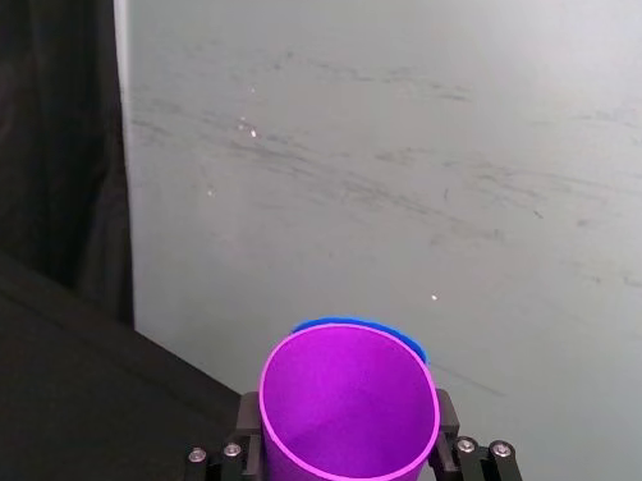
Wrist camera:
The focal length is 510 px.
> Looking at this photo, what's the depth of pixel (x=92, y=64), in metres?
0.829 m.
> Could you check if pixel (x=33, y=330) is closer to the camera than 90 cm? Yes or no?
Yes.
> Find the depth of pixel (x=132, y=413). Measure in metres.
0.419 m.
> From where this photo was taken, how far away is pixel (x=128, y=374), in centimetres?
46.8 cm.
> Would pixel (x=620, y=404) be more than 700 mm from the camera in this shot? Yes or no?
No.
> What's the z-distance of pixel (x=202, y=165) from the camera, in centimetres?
82.3 cm.
